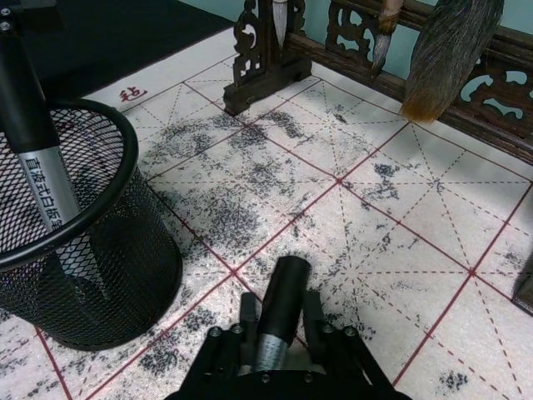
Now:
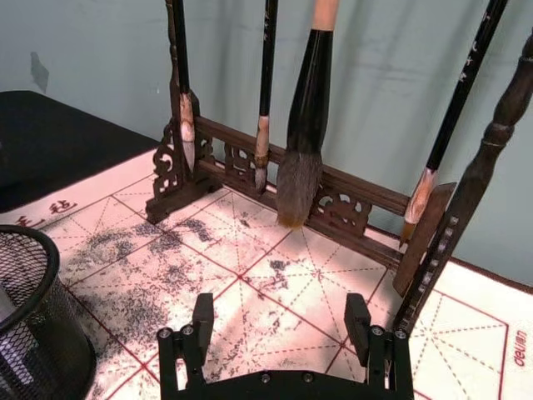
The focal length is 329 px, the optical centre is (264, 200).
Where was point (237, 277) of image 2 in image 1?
[336, 182]
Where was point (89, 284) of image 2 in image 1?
[168, 179]
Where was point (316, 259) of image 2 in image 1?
[433, 166]
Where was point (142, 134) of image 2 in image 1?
[215, 14]
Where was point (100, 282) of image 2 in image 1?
[179, 178]
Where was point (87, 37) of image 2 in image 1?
out of view
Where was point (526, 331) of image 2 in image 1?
out of view
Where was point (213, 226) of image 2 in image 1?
[302, 120]
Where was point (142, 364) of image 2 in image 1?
[232, 270]
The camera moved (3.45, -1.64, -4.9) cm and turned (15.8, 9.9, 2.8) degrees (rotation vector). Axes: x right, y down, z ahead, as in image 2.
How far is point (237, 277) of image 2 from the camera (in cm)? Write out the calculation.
Match in image 1: (336, 182)
Lens distortion: small
Corrected for the turn = (336, 182) rotated by (-15.8, -9.9, -2.8) degrees = (280, 271)
Disparity in x = 280 - 237 = 43 px
Pixels from centre = 280 - 264 = 16 px
Depth = (focal length × move right - pixels from centre × move ahead) / disparity = (329 × 3.45 - 16 × (-4.9)) / 43 = (1135.05 - (-78.4)) / 43 = 1213.45 / 43 = 28.2 cm
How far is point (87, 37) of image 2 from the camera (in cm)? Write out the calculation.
Match in image 1: out of view, so can't triangulate
Depth by eye ≈ 50.3 cm
